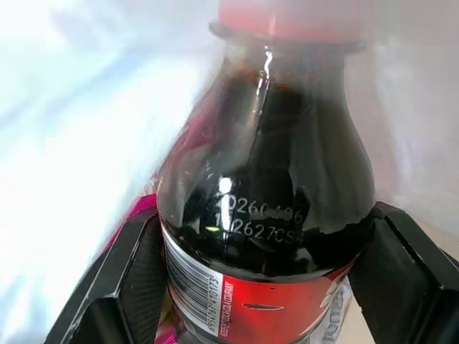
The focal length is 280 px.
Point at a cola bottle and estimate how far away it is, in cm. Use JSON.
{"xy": [282, 243], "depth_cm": 6.0}
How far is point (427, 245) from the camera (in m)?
0.066
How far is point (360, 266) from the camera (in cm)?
7.9
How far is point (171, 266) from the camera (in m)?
0.073
